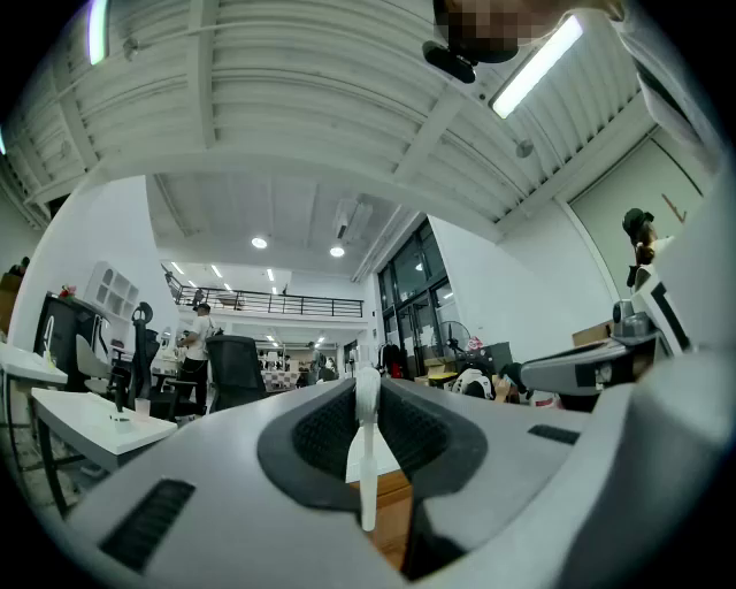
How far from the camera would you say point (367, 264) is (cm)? Roughly 712.8 cm.
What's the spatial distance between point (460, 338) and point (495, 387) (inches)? About 81.6 in, straight-line.
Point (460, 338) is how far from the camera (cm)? I'd estimate 300.4 cm.
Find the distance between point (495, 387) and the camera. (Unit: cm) The depth is 108.2 cm.
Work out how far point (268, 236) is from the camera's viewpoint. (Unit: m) It's 5.949 m away.
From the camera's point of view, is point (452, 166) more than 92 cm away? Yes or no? Yes
